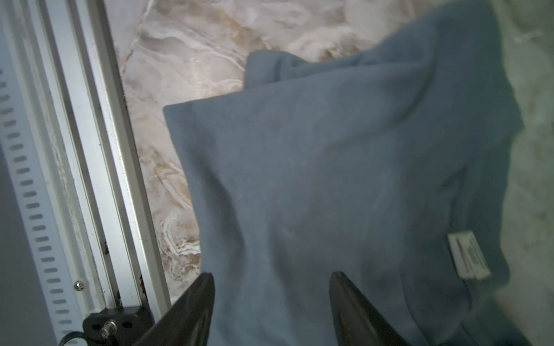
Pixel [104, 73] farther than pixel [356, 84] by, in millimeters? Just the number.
40
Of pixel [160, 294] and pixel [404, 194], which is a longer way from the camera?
pixel [160, 294]
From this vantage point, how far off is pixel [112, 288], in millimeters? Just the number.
200
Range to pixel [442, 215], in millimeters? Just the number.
140
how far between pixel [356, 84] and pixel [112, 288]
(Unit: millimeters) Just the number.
287
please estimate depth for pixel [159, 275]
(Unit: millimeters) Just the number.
188
